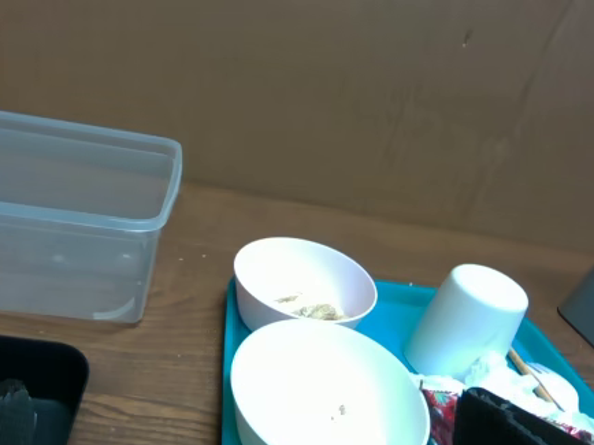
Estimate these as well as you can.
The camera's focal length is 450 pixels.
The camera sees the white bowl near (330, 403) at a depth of 12.0 inches.
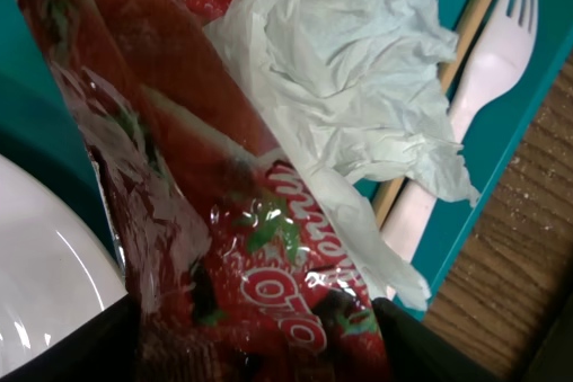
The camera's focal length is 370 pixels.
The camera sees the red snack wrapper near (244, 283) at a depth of 2.6 inches.
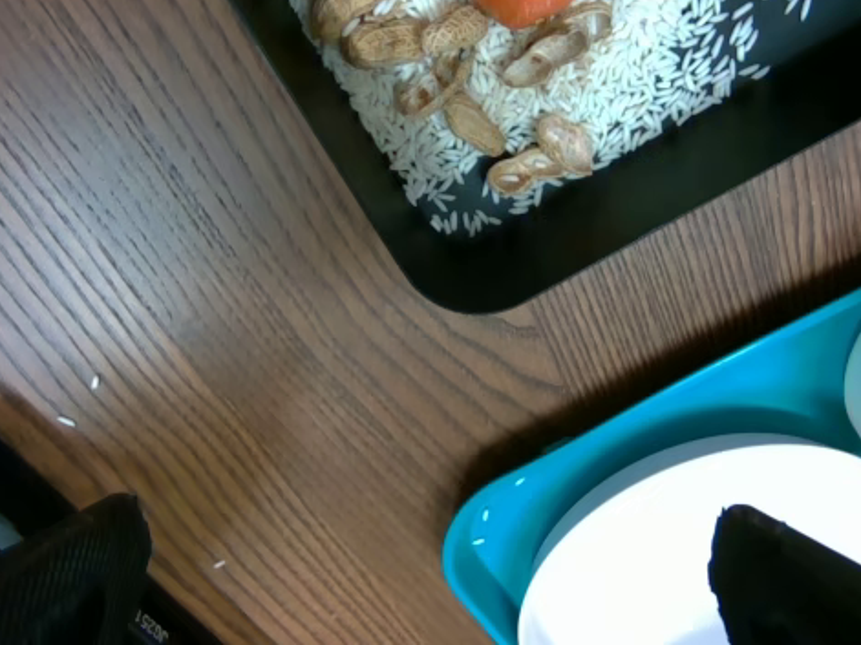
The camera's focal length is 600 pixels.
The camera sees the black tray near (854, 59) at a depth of 6.8 inches.
